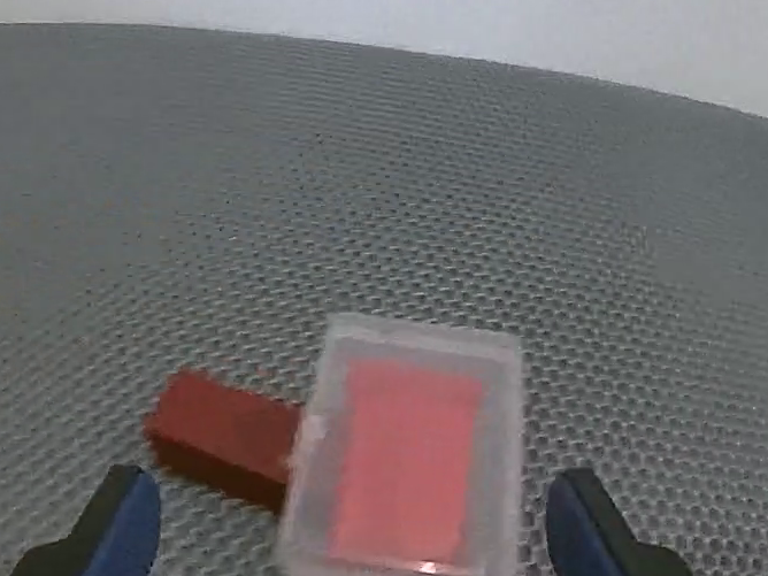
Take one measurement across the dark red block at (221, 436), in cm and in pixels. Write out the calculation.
Real span ≈ 2.7 cm
Opposite edges: (204, 484), (239, 387)
Span in the image = √((239 − 204)² + (484 − 387)²) = 103 px
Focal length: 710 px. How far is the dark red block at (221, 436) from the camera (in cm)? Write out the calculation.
Distance from the camera = focal length × real span ÷ span in the image = 710 × 2.7 ÷ 103 = 18.6 cm
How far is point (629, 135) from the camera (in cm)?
29.5
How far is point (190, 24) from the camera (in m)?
0.371
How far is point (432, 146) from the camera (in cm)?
28.3
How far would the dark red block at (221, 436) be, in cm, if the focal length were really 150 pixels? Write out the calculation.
Distance from the camera = focal length × real span ÷ span in the image = 150 × 2.7 ÷ 103 = 3.9 cm
